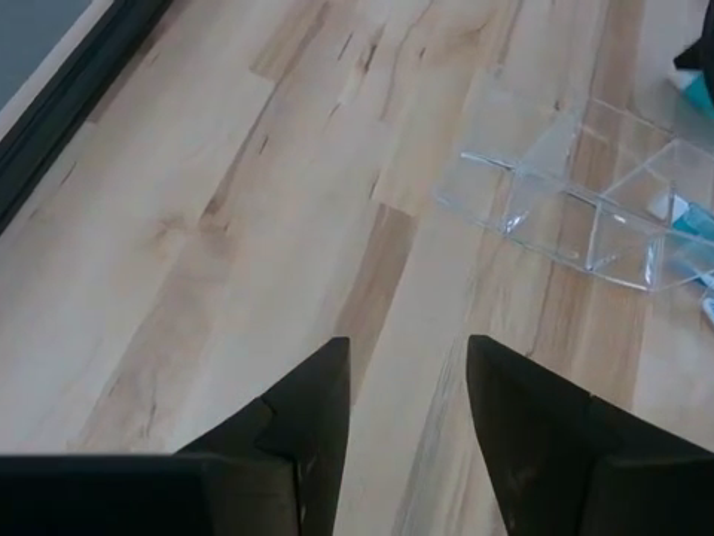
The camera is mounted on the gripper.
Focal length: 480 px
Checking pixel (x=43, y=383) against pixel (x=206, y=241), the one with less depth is pixel (x=43, y=383).
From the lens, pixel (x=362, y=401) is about 28.4 cm away.
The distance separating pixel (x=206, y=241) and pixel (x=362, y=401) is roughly 13.6 cm.
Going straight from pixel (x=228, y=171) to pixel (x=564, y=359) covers 25.4 cm.
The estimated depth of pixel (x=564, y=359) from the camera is 31.5 cm.
